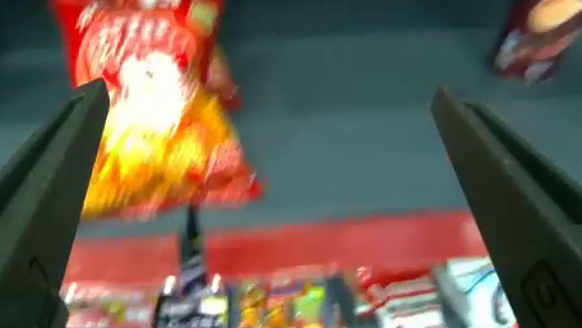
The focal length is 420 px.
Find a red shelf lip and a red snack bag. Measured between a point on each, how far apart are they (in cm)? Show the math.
Red shelf lip: pixel (397, 243), depth ≈ 32.1 cm
Red snack bag: pixel (170, 162), depth ≈ 29.6 cm
Gap across the image ≈ 18.2 cm
Depth gap = 32.1 - 29.6 = 2.5 cm
Distance = sqrt(gap across the image^2 + depth gap^2) = sqrt(18.2^2 + 2.5^2) = 18.4 cm
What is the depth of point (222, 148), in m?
0.317
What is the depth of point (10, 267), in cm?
7.0
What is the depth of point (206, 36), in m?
0.352
